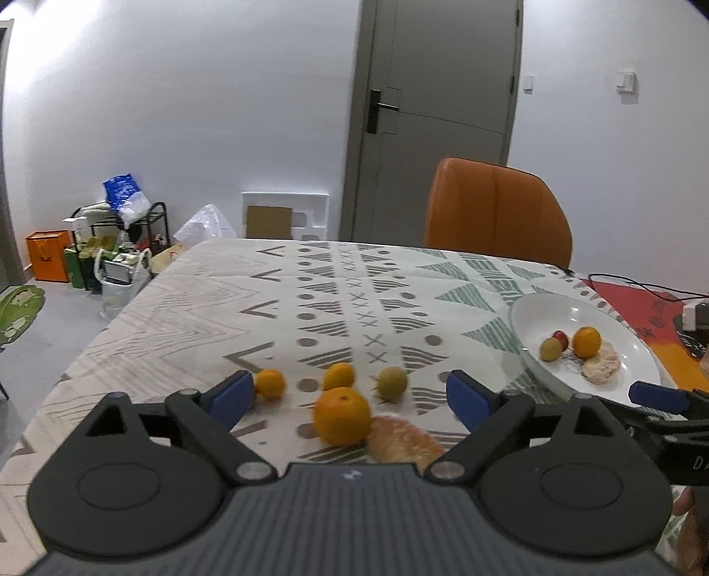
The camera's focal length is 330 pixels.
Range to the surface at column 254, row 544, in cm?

3.9 centimeters

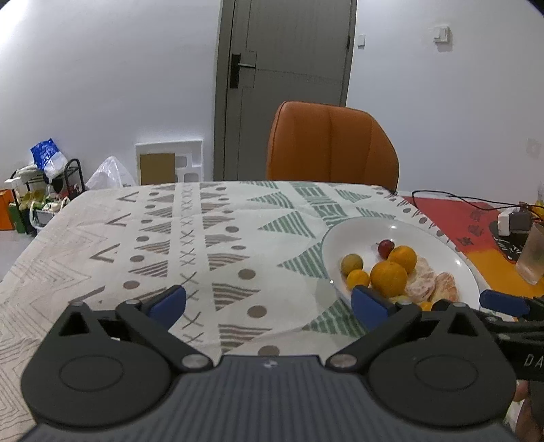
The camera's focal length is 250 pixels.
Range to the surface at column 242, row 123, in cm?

153.1 centimeters

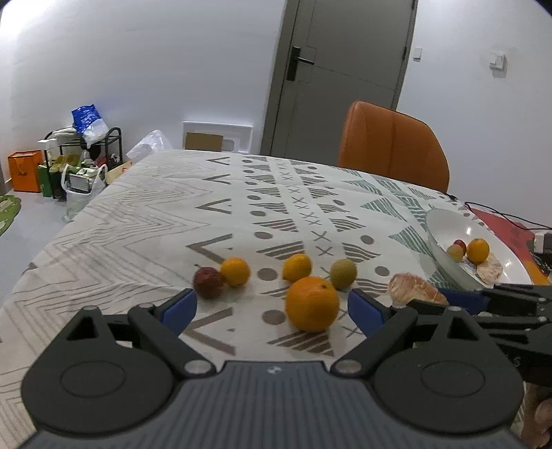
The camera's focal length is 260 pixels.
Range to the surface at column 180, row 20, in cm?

111.4 centimeters

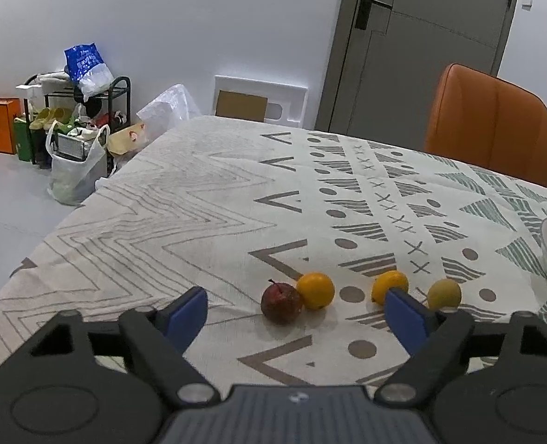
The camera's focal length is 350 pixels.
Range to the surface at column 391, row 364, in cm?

18.8 centimeters

